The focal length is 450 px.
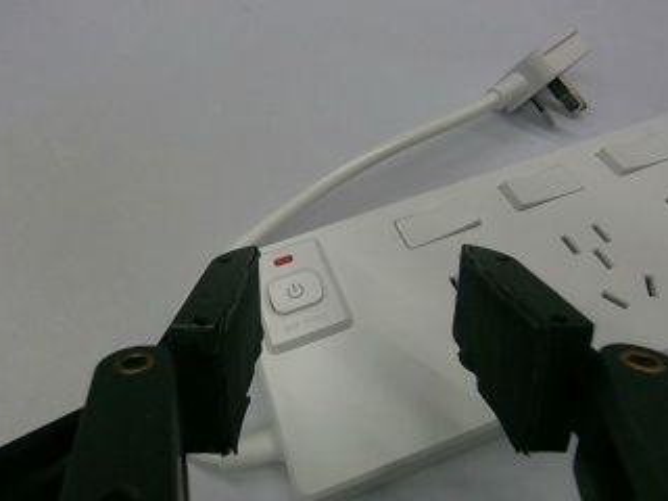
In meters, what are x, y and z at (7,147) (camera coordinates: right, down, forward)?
(-0.183, -0.058, 0.245)

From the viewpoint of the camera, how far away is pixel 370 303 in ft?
0.498

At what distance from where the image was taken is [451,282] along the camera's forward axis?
0.516ft

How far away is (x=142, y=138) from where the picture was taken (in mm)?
242

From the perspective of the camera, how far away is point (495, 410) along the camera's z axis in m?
0.086

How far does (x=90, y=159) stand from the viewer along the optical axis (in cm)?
23.5

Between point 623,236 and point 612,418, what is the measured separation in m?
0.120

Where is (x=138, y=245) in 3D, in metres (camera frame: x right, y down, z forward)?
(-0.088, -0.002, 0.201)

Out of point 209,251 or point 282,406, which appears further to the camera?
point 209,251

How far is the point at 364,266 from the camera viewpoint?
16.0cm

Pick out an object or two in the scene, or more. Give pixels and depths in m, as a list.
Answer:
- power button [295,293]: 0.152 m

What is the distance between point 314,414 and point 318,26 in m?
0.253

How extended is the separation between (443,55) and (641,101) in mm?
106

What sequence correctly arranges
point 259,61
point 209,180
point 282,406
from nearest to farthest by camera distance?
point 282,406 → point 209,180 → point 259,61

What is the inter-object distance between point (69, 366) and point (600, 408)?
17.5 centimetres

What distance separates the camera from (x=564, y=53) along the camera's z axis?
0.212 metres

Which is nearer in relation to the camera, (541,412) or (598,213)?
(541,412)

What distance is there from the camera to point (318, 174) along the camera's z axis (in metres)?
0.219
